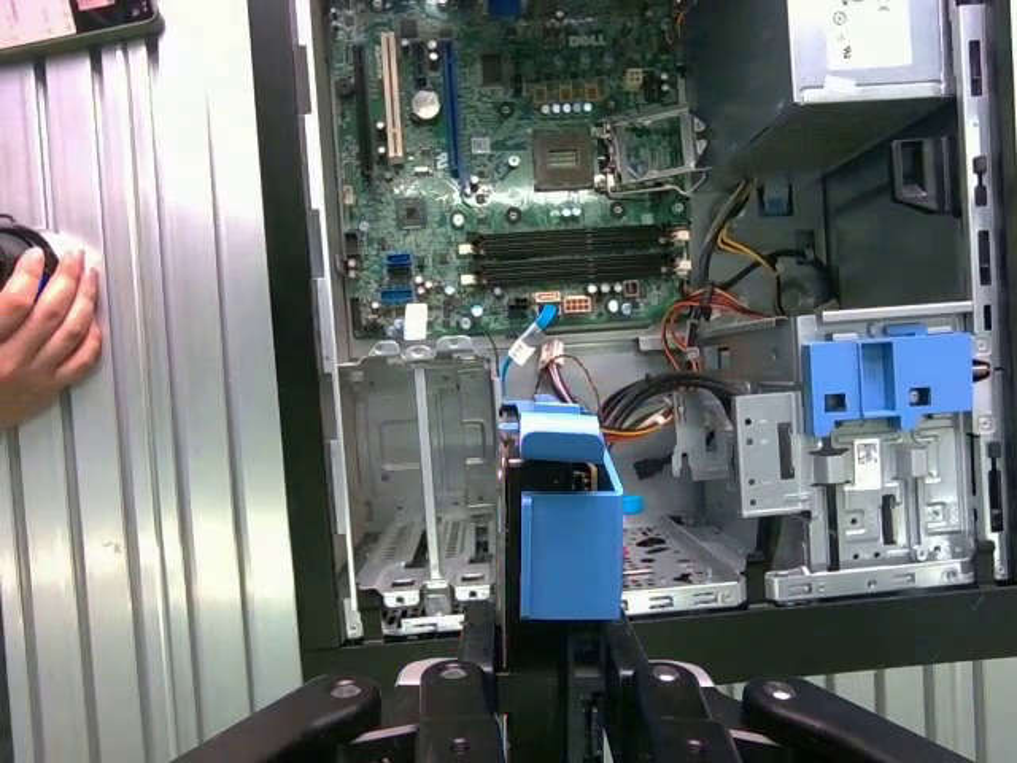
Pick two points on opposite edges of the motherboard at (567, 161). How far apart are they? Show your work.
Real span ≈ 24.6 cm
Endpoints: (340, 171), (695, 156)
Apparent span = sqrt((695 - 340)^2 + (171 - 156)^2) = 355 px
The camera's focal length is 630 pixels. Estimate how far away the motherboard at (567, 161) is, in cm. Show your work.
Depth = focal length * real span / apparent span = 630 * 24.6 / 355 = 43.7 cm
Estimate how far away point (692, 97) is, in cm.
44.1
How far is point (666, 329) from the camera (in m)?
0.45
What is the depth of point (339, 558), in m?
0.29
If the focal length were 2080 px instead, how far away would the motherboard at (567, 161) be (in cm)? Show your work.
Depth = focal length * real span / apparent span = 2080 * 24.6 / 355 = 144.1 cm
